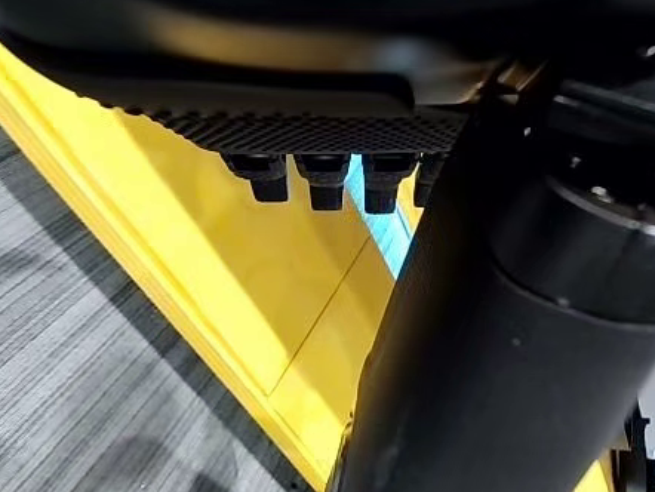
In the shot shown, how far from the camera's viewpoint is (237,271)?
61.9 cm

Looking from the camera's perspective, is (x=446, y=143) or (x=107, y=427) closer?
(x=446, y=143)

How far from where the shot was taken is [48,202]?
2.067 feet

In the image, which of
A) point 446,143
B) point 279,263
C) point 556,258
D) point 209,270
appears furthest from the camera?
point 279,263

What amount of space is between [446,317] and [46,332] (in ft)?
2.179

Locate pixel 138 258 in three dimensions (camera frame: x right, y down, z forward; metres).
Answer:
(-0.214, 0.014, 0.529)

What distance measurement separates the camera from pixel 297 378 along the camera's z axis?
2.198 ft

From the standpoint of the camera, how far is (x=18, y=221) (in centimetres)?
60.1

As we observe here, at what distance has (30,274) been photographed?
1.960ft

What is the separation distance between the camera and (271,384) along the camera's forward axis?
634 mm

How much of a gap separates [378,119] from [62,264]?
667 mm

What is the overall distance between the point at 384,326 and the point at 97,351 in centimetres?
66.5

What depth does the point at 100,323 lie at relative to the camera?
0.647m

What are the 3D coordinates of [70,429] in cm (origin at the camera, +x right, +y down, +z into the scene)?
(-32.4, 23.1, 59.8)

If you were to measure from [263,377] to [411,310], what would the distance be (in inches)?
23.49

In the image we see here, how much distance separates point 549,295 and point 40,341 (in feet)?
2.214

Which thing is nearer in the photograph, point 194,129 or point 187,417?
point 194,129

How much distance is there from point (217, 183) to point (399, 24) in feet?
1.951

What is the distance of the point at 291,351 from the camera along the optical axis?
0.668m

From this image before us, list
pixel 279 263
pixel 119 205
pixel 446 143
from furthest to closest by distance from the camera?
pixel 279 263
pixel 119 205
pixel 446 143

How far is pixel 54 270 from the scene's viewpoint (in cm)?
61.8

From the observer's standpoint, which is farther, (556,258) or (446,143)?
(446,143)

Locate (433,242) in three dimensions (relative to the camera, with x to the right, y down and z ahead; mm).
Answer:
(14, 0, 57)
